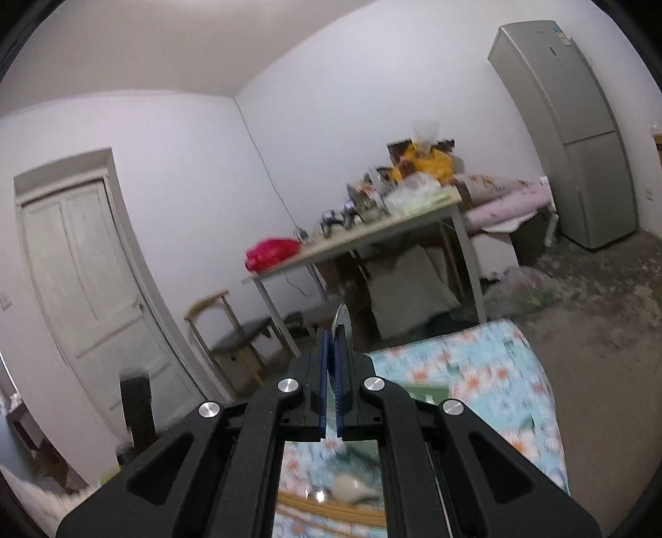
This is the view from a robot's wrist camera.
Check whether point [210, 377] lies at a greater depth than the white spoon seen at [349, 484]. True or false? True.
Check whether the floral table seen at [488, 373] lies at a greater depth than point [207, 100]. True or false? False.
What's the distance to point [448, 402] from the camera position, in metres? Approx. 0.065 m.
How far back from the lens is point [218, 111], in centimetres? Approx. 219.7 cm.
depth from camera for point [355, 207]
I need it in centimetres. Approx. 145.6 cm.
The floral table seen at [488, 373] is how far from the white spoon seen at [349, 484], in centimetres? Approx. 27.3 cm.
